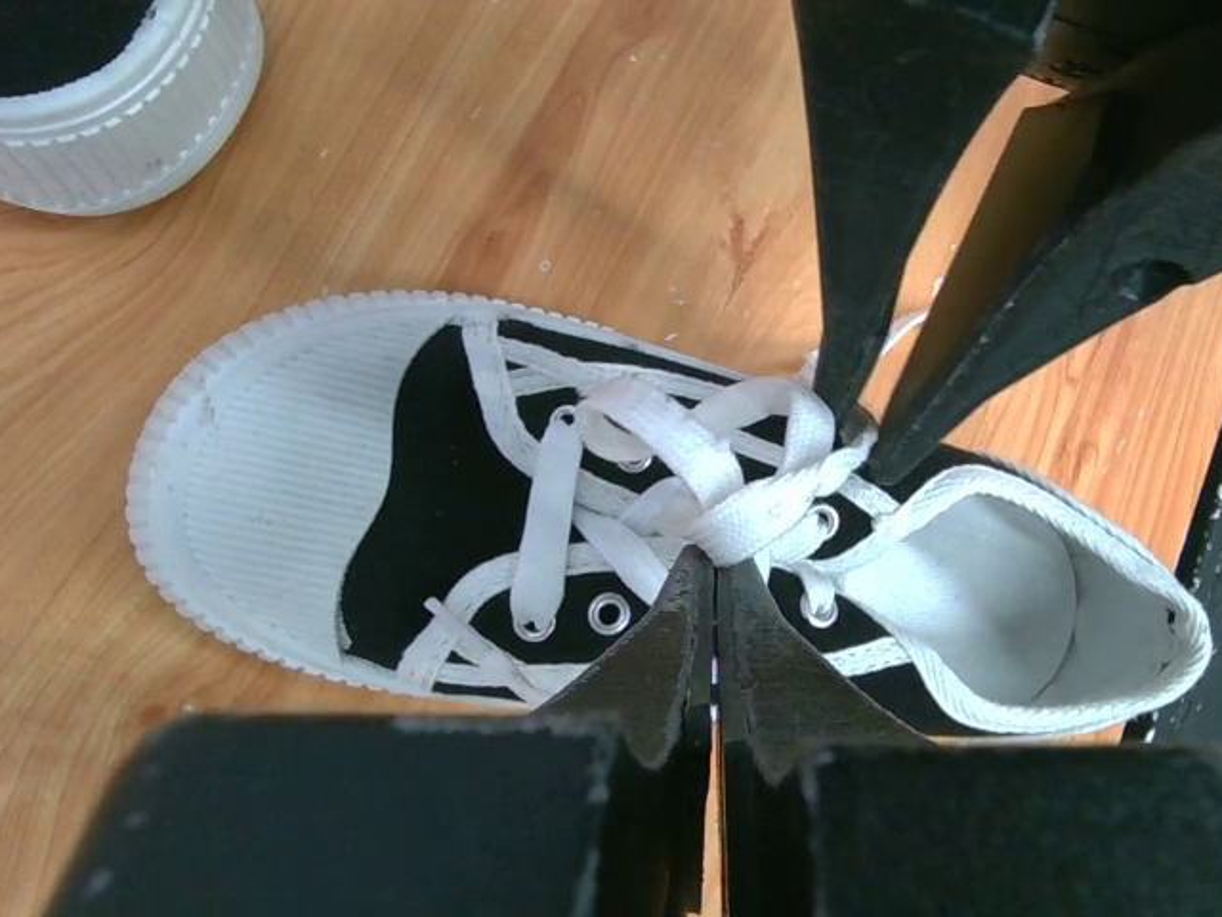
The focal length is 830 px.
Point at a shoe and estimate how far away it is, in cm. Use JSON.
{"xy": [438, 467], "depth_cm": 17.8}
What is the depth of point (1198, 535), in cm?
31.6
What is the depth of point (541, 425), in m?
0.183
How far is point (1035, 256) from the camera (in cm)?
10.9
